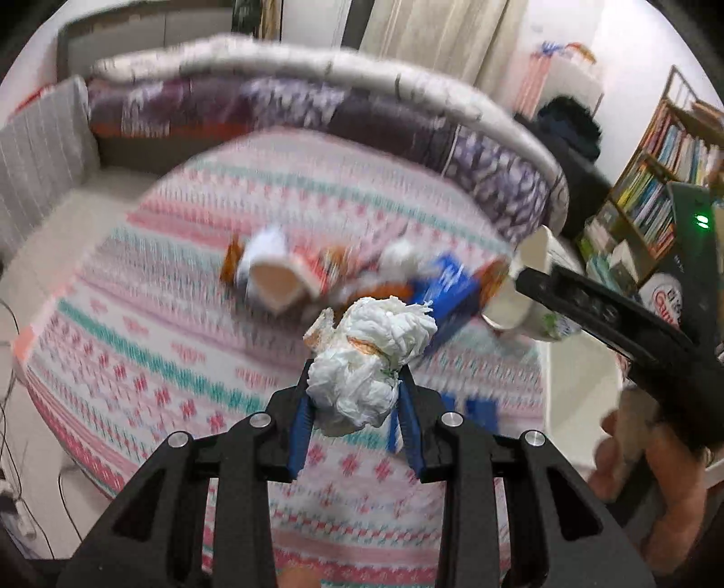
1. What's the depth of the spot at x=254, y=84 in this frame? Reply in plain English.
Looks like 0.507 m.
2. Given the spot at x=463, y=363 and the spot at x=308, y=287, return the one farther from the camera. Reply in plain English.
The spot at x=463, y=363 is farther.
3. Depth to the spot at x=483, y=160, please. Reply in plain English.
Roughly 0.493 m.
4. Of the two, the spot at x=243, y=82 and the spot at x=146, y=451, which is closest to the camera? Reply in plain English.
The spot at x=146, y=451 is nearer.
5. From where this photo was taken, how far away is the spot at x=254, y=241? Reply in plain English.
Roughly 0.252 m from the viewpoint.
